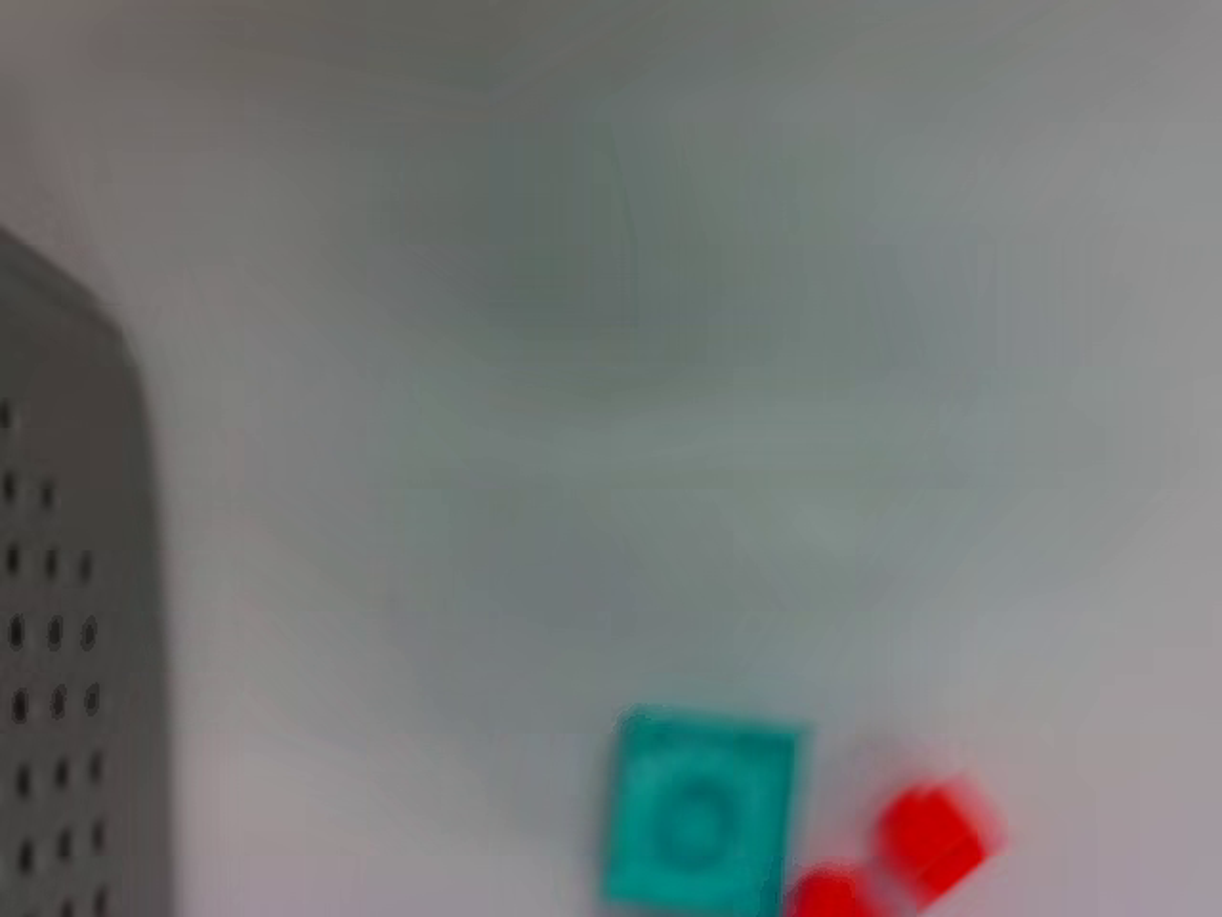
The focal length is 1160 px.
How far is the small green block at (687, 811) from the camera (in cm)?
20.9
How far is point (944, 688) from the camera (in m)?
0.22
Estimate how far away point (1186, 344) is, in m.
0.22
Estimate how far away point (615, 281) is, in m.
0.23
